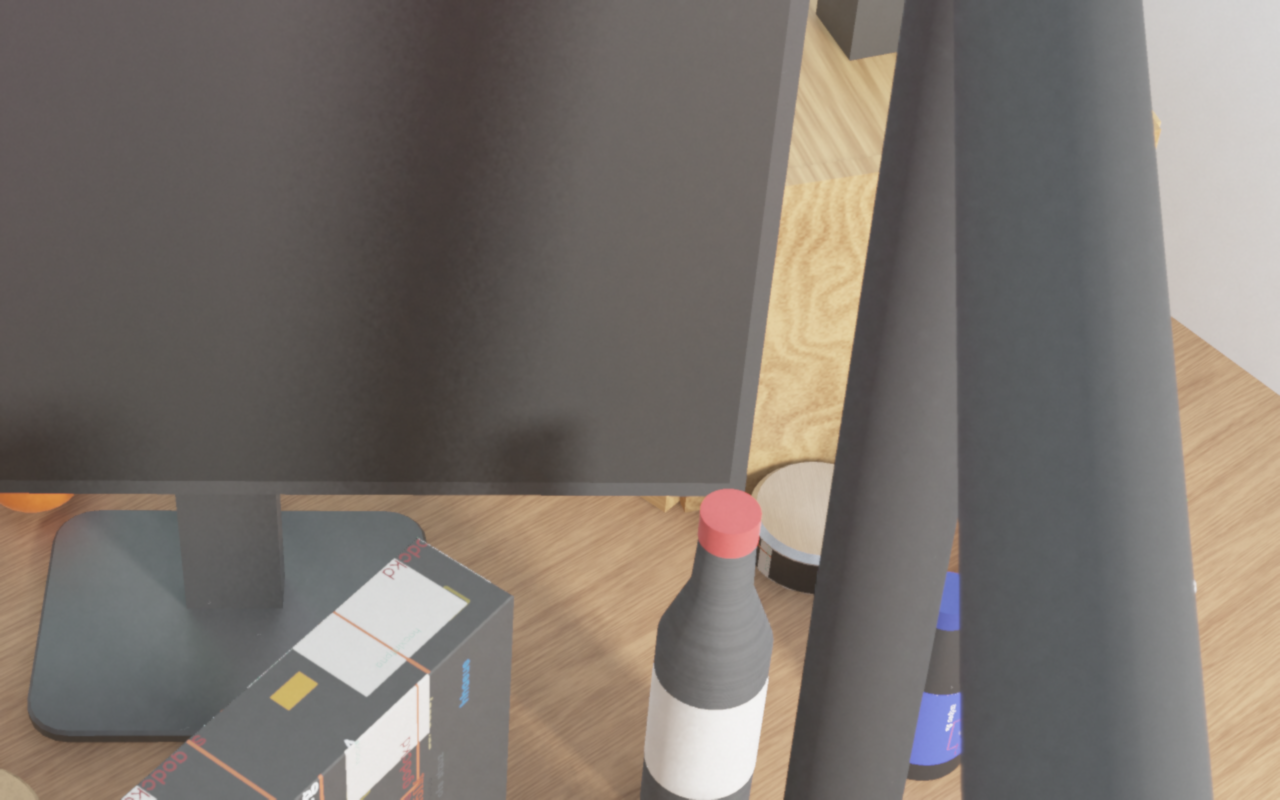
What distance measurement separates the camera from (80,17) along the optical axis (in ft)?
3.626

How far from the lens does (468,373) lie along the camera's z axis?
1273 mm

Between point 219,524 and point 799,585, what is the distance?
34.3cm

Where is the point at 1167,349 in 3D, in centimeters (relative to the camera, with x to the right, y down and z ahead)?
(12.7, -1.2, 58.8)

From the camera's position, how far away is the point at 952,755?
1352 mm

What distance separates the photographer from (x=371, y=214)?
1195 mm

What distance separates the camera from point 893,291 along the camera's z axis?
0.912 m

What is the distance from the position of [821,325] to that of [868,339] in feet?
1.594

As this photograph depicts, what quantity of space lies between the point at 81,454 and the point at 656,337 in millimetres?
315

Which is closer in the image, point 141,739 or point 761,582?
point 141,739

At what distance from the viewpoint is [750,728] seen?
4.154ft

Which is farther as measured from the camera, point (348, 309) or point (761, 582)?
point (761, 582)

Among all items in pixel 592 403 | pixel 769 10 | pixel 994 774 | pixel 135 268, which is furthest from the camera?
pixel 592 403

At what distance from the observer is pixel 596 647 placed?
1.416 meters

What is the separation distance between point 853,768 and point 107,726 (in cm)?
47.9

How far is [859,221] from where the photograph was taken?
4.493 feet

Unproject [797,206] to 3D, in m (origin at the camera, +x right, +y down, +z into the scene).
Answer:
(0.087, -0.107, 1.347)

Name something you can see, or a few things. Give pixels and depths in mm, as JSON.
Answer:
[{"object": "monitor", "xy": [360, 296], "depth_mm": 1232}]
